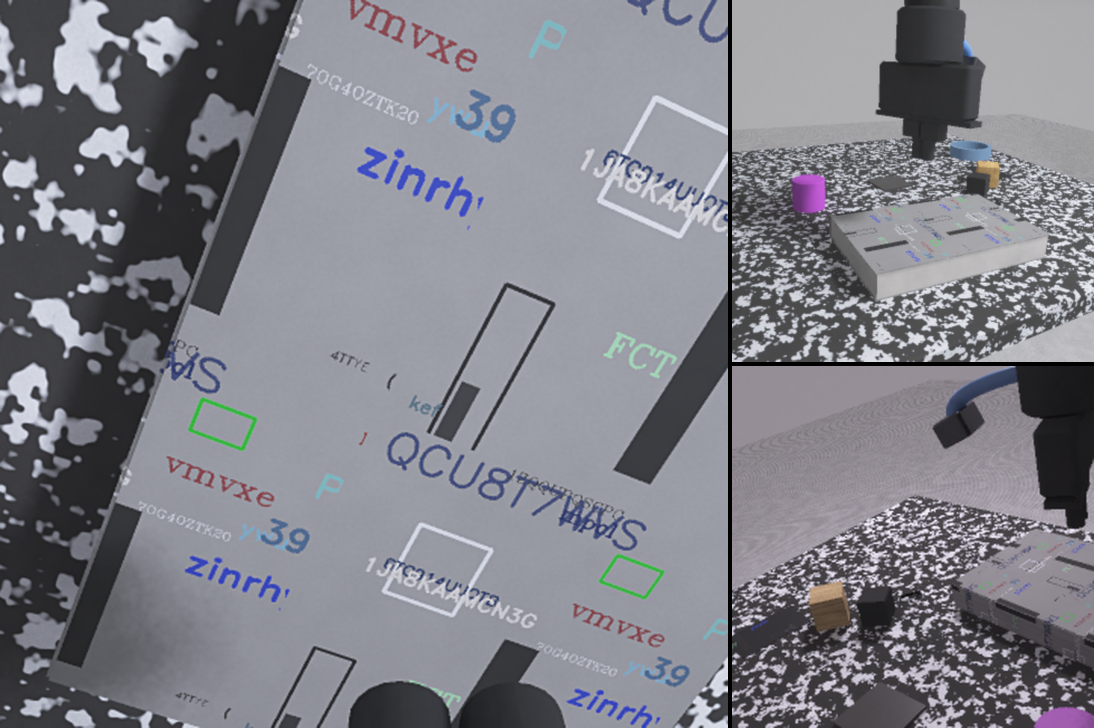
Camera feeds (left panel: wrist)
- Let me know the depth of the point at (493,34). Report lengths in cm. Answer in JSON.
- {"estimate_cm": 15.2}
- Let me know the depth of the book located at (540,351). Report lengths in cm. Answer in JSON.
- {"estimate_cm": 17.7}
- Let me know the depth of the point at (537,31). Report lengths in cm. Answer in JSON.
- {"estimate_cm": 15.2}
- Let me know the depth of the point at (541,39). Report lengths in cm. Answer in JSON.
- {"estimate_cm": 15.2}
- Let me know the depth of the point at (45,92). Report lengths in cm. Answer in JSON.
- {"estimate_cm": 18.4}
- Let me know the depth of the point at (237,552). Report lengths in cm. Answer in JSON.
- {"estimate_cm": 19.6}
